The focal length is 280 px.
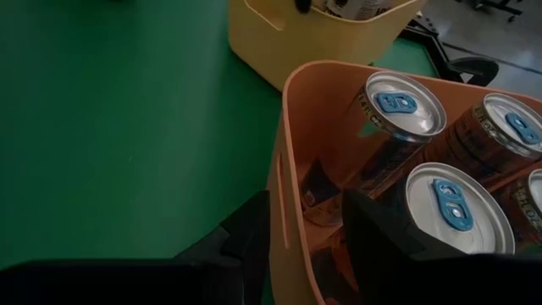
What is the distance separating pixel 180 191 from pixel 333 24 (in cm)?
19.4

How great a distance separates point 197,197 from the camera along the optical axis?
0.24 meters

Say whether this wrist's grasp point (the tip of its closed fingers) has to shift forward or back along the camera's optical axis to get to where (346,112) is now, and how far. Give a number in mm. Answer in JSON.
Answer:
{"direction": "forward", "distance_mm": 67}

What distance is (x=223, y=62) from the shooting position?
0.35 meters

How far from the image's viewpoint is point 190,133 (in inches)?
10.80

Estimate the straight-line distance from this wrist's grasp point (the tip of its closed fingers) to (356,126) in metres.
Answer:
0.08

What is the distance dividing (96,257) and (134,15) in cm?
31.2

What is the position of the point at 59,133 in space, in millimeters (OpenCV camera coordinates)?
(-189, -18, 239)

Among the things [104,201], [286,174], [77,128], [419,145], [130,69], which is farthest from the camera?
[130,69]

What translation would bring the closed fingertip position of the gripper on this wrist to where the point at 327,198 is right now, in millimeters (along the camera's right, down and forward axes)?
(30, 16, 101)

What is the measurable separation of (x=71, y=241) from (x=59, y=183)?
5.1 cm

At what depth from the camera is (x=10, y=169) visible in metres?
0.21

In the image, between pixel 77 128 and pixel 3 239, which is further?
pixel 77 128

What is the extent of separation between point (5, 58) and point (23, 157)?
0.412ft

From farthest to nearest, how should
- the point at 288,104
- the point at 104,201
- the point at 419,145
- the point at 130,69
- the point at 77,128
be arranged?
the point at 130,69
the point at 77,128
the point at 104,201
the point at 288,104
the point at 419,145

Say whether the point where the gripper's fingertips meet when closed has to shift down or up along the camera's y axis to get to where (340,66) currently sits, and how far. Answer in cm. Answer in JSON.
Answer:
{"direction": "up", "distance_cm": 8.0}

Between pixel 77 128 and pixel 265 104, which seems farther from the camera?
pixel 265 104

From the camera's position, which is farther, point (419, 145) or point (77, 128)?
point (77, 128)

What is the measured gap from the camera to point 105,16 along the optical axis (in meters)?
0.34

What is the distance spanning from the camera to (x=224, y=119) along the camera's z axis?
0.975ft

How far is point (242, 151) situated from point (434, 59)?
0.37 metres

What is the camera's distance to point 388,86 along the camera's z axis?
0.17m

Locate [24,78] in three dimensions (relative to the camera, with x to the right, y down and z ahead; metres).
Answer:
(-0.241, -0.073, 0.262)

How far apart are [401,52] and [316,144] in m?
0.30

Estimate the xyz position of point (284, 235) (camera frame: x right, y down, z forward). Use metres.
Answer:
(0.005, 0.040, 0.134)

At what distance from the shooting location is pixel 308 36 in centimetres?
25.3

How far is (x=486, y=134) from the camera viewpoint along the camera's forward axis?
0.16 metres
